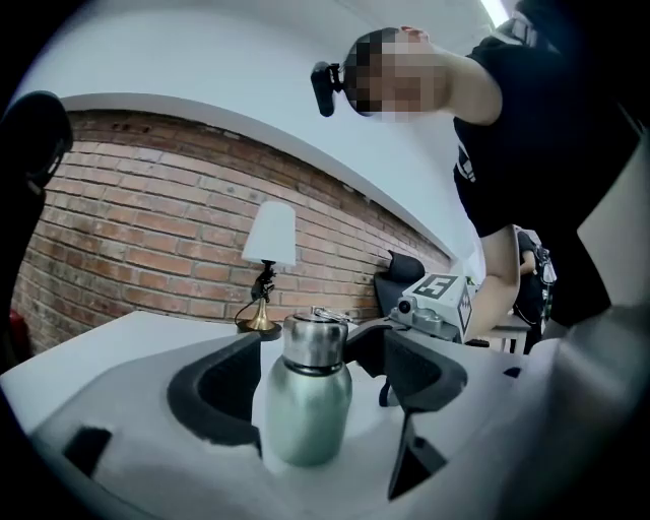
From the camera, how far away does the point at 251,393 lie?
0.203ft

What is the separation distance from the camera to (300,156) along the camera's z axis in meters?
0.58

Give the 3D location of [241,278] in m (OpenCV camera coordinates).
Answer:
(-0.291, 0.063, 0.481)

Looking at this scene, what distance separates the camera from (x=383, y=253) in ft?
3.08

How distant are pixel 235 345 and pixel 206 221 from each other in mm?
540

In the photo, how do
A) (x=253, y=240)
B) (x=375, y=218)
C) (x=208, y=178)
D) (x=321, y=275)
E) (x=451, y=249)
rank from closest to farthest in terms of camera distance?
(x=253, y=240) → (x=208, y=178) → (x=321, y=275) → (x=375, y=218) → (x=451, y=249)

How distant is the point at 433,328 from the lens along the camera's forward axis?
148 mm

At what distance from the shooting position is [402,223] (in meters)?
1.13

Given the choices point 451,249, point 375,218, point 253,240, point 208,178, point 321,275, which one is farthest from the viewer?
point 451,249

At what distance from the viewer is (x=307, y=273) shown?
24.80 inches

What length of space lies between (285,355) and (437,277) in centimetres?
22.9

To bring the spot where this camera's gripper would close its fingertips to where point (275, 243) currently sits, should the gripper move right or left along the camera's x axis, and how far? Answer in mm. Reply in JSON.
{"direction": "left", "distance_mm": 144}

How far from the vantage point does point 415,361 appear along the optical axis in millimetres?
54

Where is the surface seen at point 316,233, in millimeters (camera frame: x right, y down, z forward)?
(-45, -121, 671)

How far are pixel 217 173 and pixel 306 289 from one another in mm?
570

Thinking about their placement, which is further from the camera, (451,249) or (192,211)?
(451,249)

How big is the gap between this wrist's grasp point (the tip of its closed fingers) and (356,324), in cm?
72.9

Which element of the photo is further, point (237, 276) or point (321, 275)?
point (321, 275)

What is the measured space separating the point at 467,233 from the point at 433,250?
1235 mm

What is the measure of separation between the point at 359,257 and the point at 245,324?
61.7 cm

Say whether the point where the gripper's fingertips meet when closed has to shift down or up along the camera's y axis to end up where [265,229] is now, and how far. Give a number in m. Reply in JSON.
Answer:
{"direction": "up", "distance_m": 0.139}

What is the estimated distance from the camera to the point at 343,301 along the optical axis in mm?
727

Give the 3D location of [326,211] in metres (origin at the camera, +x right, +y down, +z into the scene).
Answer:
(0.000, -0.232, 0.711)

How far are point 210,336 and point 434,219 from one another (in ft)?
5.55

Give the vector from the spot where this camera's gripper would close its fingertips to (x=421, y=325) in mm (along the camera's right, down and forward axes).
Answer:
(112, 29, 56)

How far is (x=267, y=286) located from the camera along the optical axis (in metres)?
0.43

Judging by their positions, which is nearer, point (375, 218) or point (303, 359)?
point (303, 359)
